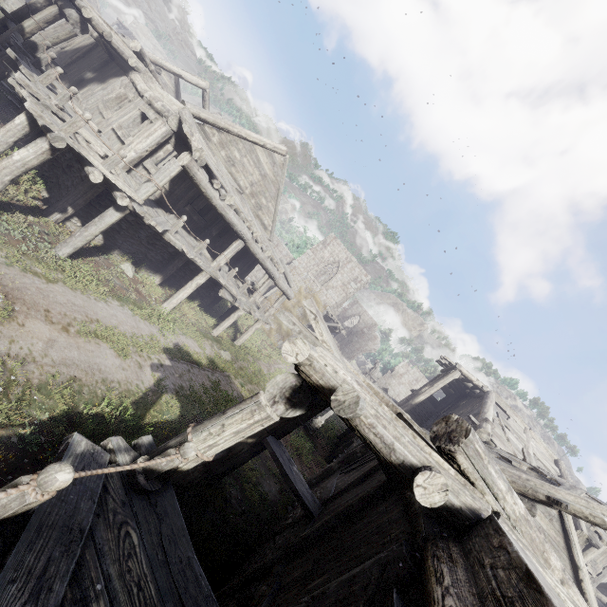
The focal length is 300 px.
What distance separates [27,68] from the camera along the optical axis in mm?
9102

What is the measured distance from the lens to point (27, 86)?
26.1 ft

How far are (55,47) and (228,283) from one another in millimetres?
15846

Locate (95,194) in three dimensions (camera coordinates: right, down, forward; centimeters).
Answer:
(-721, -376, 1052)

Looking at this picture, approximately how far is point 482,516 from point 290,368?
83.9ft

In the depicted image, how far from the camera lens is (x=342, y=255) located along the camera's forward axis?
29.9 meters

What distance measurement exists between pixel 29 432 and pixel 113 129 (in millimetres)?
11027

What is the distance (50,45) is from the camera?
10.9m

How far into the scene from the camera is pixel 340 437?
26.4m

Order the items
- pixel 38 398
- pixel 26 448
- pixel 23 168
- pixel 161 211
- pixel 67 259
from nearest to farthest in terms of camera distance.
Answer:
pixel 26 448
pixel 38 398
pixel 23 168
pixel 67 259
pixel 161 211

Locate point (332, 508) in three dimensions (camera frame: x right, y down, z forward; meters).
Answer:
(0.61, 4.36, 6.45)

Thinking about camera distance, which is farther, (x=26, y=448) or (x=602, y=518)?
(x=602, y=518)

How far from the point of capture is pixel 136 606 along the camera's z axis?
2779mm

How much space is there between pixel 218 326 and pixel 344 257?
53.9ft

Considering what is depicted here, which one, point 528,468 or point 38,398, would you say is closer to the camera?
point 38,398

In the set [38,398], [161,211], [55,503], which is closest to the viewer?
[55,503]

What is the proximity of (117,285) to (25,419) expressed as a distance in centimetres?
707

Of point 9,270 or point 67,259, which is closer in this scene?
point 9,270

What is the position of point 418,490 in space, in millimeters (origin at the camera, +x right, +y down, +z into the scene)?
(1085, 1764, 2857)

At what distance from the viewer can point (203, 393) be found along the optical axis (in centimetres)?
1118

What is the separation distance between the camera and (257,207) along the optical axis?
52.9ft

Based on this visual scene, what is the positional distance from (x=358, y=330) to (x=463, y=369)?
32.4 metres

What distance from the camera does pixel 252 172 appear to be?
571 inches
